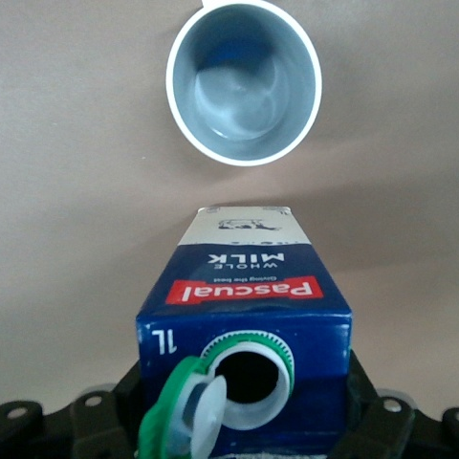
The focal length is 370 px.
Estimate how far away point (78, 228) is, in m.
0.307
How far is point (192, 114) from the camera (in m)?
0.251
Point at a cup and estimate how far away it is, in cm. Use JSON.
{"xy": [244, 71], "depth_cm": 27.7}
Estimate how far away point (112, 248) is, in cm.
31.6
